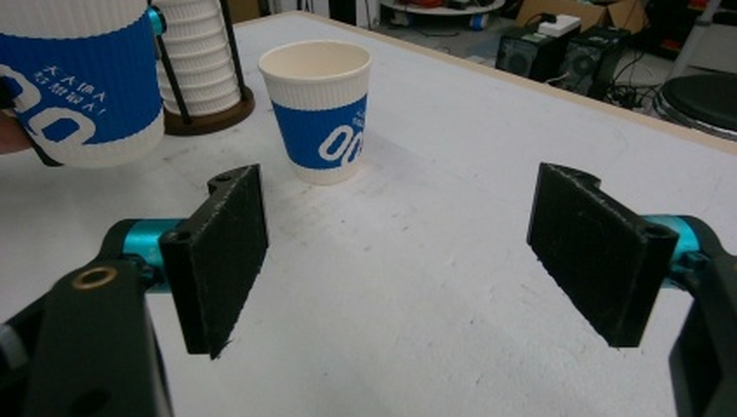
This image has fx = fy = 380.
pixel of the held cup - (82, 82)
